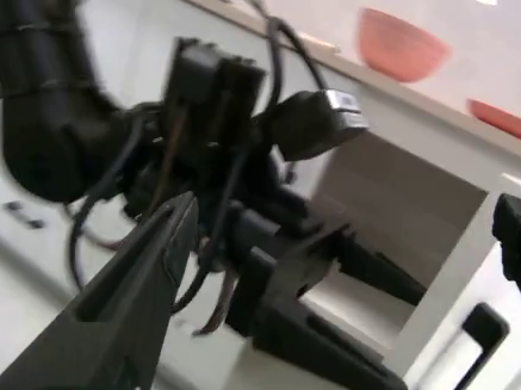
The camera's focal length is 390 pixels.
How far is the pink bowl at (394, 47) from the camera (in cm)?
55.8
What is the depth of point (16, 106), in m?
0.236
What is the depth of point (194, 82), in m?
0.209
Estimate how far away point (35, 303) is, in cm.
91.8
